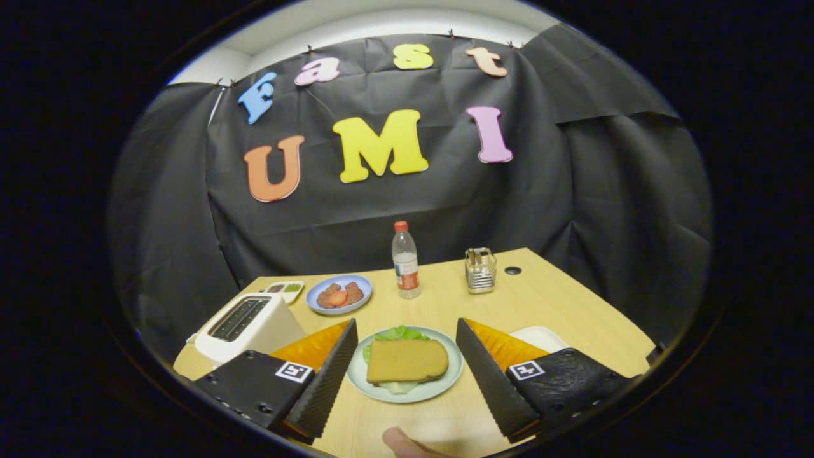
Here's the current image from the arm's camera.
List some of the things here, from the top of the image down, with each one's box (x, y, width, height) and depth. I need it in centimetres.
- colorful foam letter: [466, 106, 47, 57], 75.6 cm
- colorful foam letter: [333, 109, 96, 74], 73.4 cm
- colorful foam letter: [244, 135, 60, 67], 69.5 cm
- plastic bottle: [392, 221, 28, 77], 48.4 cm
- metal wire basket: [464, 247, 33, 47], 47.1 cm
- blue plate: [306, 274, 66, 42], 58.5 cm
- brown meat patty: [343, 282, 21, 24], 51.7 cm
- white tray: [510, 326, 58, 27], 28.0 cm
- sandwich bread slice: [367, 339, 81, 46], 24.5 cm

